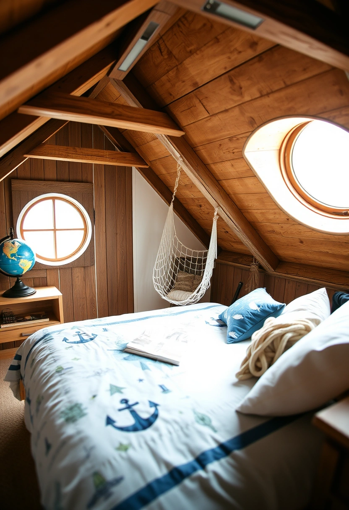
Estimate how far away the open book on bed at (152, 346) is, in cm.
165.8
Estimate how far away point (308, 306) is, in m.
1.607
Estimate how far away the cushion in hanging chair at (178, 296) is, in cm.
308.8
